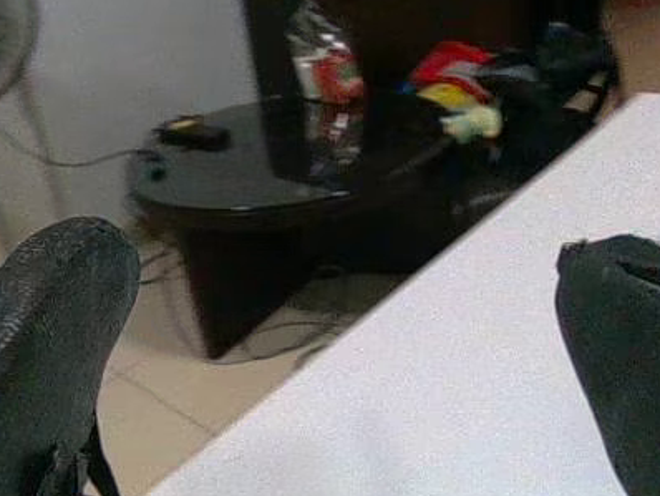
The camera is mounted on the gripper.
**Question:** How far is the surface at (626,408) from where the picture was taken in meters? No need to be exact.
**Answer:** 0.09 m

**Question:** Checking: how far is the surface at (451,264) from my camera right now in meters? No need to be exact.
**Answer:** 0.48 m

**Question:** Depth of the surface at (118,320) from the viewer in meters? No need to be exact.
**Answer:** 0.10 m

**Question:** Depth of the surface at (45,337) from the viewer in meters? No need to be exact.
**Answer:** 0.07 m

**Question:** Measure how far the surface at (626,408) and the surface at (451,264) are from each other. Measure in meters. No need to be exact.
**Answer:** 0.40 m

